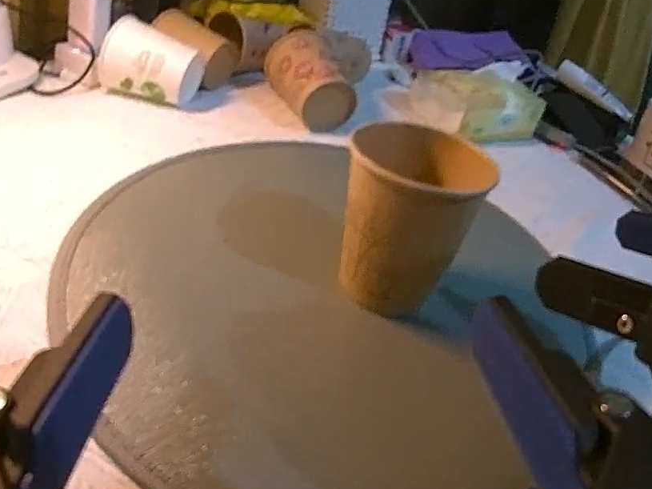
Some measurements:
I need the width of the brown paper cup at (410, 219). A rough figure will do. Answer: Approximately 60 mm.
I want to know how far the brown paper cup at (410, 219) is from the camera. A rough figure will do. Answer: Approximately 206 mm.
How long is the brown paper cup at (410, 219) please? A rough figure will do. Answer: Approximately 100 mm.
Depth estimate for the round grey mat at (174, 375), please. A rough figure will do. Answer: Approximately 191 mm.
